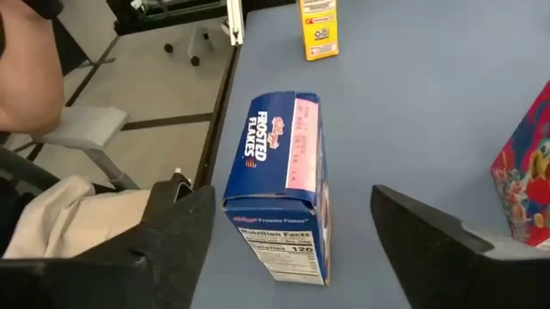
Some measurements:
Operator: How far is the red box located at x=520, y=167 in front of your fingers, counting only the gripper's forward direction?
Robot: 7.8 cm
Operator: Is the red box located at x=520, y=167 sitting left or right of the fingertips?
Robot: Right
